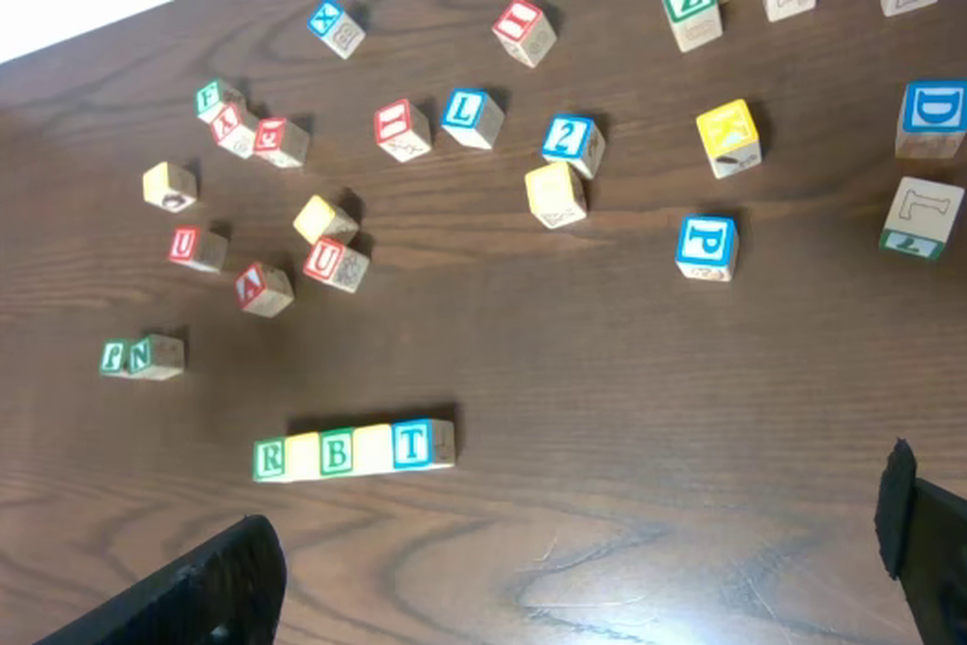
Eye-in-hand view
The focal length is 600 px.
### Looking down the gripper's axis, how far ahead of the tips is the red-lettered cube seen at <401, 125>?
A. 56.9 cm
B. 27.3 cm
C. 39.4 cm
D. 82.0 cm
C.

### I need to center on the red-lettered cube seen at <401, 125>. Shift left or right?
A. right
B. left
B.

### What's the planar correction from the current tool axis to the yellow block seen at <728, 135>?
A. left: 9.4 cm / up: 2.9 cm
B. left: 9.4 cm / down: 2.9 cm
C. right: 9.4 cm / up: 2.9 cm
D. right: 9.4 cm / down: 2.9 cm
C.

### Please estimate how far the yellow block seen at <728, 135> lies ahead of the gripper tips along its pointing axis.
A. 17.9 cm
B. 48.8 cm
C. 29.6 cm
C.

